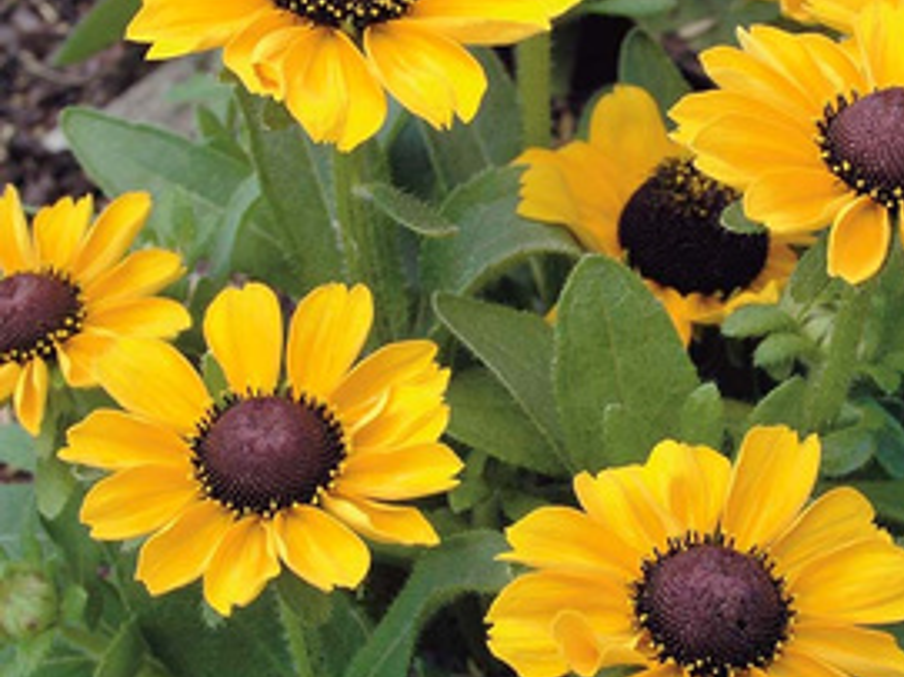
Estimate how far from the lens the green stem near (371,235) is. 567 mm.
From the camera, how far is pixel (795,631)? 479 mm.
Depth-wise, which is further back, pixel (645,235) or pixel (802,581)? Pixel (645,235).
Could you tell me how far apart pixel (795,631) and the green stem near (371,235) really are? 136 mm.
